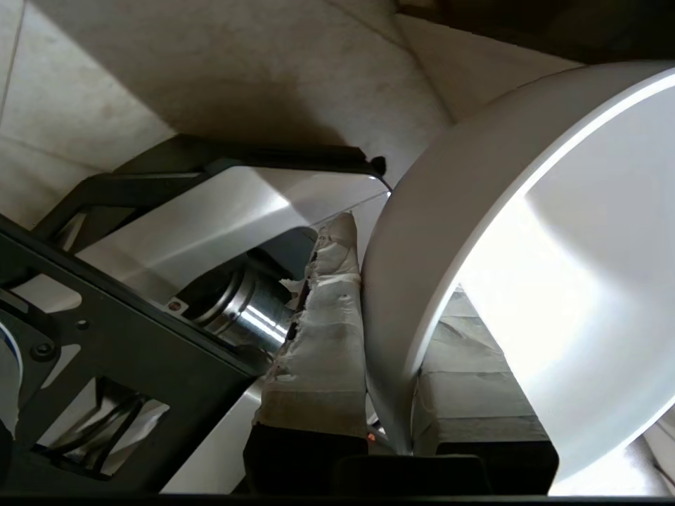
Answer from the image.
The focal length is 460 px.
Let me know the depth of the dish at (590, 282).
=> About 5.5 inches.
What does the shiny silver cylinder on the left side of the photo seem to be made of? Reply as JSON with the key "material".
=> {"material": "metal"}
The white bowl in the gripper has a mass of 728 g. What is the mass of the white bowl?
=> The white bowl has a mass of 728 g.
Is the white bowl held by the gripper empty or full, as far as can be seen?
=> The visible part of the white bowl is empty.
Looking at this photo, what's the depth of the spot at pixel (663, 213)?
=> About 4.9 inches.
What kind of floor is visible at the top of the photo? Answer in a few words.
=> A beige tiled floor
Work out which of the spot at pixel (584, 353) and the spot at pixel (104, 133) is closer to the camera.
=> The spot at pixel (584, 353).
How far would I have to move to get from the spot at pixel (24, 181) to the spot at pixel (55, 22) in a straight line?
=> About 8.0 inches.
